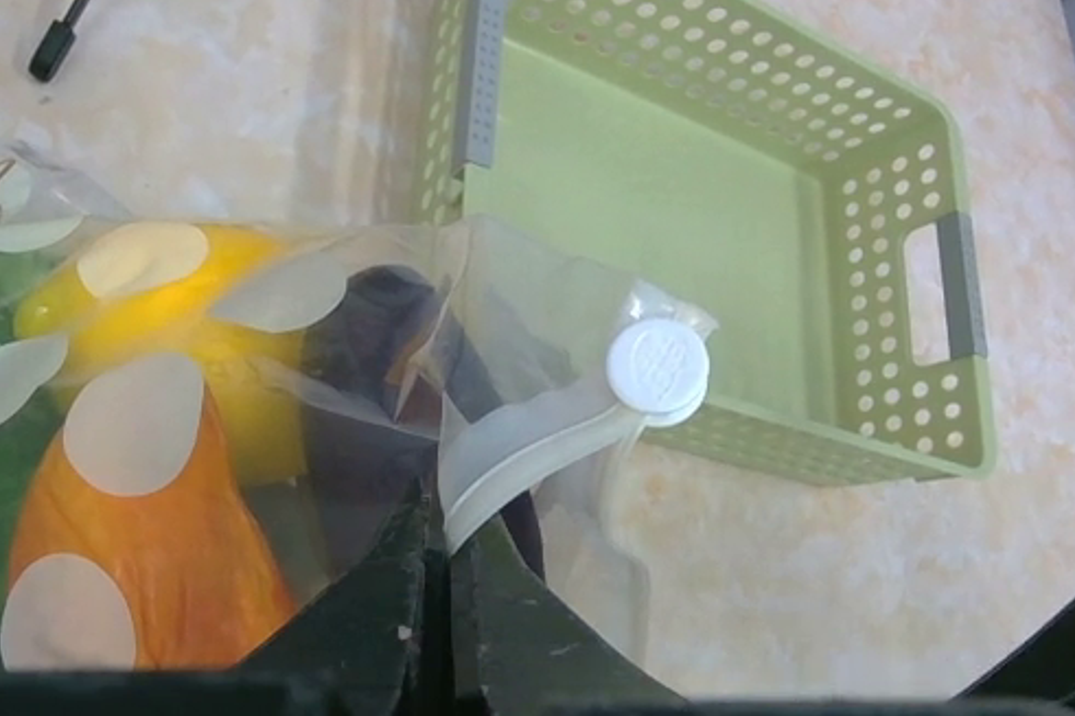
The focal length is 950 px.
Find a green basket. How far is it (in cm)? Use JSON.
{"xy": [651, 123], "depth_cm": 50.8}
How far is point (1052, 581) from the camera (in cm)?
59.1
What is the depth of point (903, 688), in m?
0.499
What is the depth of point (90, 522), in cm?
15.3
